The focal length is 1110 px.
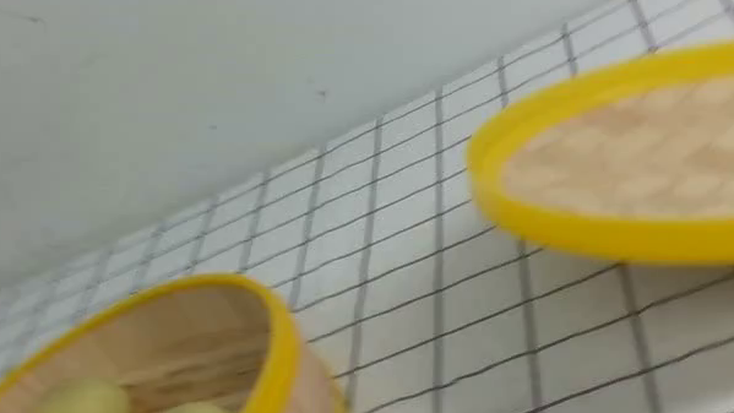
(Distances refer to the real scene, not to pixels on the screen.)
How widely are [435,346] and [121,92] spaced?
15.28 inches

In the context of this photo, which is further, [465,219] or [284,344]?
[465,219]

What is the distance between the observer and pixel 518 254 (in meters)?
0.568

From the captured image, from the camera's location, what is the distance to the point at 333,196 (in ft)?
2.452

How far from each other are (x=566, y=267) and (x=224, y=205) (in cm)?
37.0

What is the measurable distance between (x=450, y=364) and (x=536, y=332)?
0.044 meters

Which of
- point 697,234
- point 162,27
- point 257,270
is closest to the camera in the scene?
point 697,234

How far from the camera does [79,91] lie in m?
0.824

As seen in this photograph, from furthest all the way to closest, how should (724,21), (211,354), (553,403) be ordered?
(724,21), (211,354), (553,403)

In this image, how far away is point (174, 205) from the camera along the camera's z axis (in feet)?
2.897

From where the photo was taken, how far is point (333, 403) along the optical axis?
0.509 m

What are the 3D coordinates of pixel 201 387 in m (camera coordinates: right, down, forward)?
(-0.085, 0.094, 0.568)

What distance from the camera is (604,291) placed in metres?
0.504

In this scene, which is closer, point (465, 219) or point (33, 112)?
point (465, 219)

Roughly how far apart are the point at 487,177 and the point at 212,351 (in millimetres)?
198

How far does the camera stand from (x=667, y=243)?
36.7cm

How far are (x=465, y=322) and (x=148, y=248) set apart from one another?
37.7 centimetres

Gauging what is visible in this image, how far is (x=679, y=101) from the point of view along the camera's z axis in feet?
1.728

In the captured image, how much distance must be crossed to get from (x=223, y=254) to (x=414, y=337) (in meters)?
0.247

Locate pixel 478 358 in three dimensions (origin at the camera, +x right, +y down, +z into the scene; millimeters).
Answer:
(52, 71, 515)

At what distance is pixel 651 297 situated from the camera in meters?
0.484

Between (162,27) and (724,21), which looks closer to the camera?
(724,21)

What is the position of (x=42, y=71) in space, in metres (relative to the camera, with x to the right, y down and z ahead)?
(-0.236, -0.098, 0.815)
